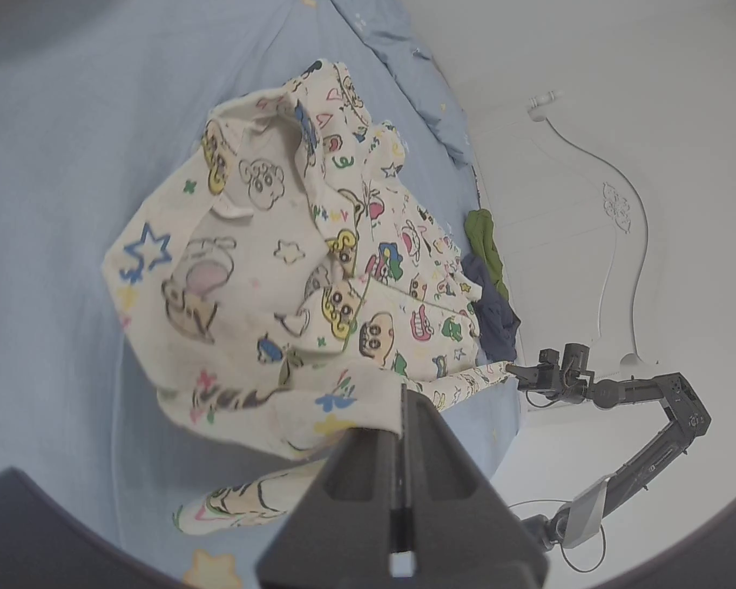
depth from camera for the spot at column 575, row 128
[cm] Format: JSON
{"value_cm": 91.4}
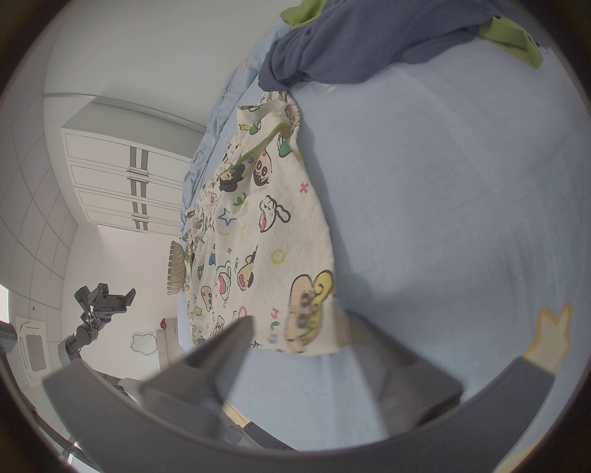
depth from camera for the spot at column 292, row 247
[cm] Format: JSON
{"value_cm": 11.5}
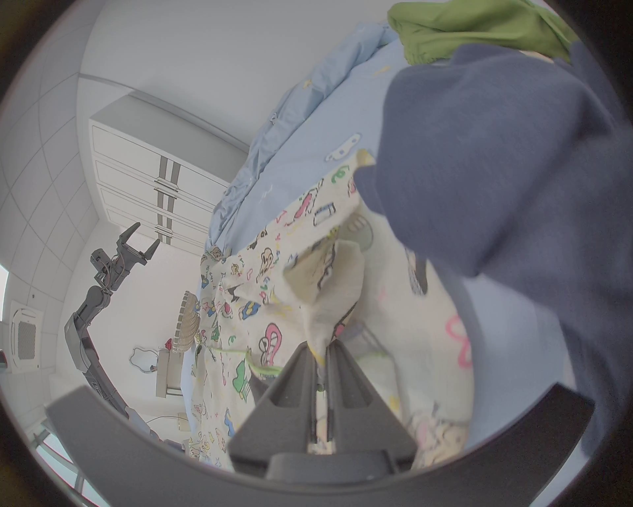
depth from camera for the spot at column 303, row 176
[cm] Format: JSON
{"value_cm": 23.2}
